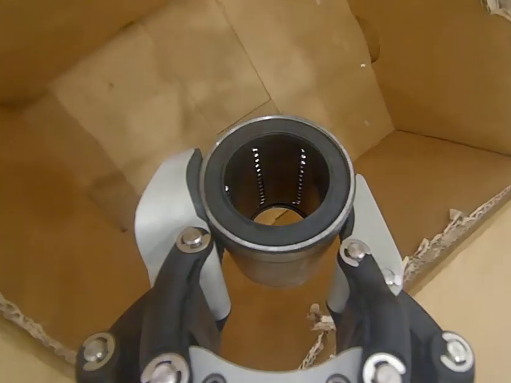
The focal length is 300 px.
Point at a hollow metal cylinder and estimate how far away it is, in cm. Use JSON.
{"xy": [268, 163], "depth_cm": 12.2}
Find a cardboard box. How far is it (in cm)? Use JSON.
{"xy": [366, 0], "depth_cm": 26.1}
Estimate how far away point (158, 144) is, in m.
0.26
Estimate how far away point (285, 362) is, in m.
0.19
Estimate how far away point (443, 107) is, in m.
0.26
